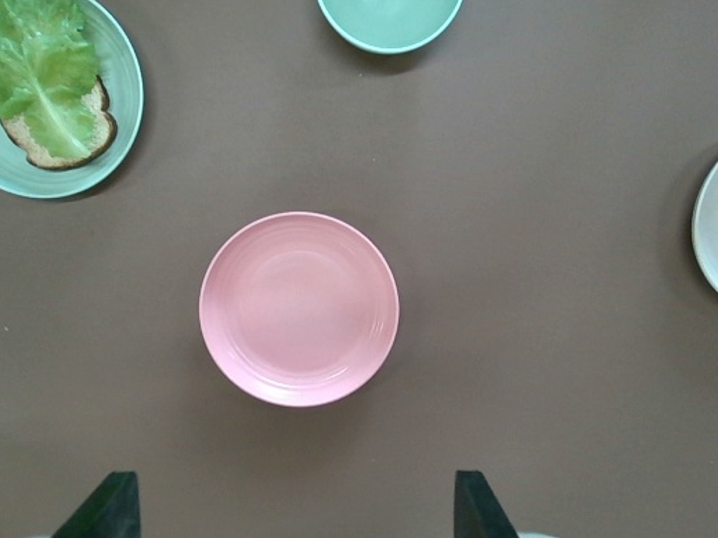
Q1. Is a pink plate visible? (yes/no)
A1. yes

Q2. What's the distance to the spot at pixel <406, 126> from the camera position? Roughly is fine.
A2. 538 millimetres.

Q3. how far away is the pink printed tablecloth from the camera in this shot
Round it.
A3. I can't see the pink printed tablecloth here.

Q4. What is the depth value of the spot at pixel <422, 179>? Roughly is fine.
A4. Approximately 546 millimetres.

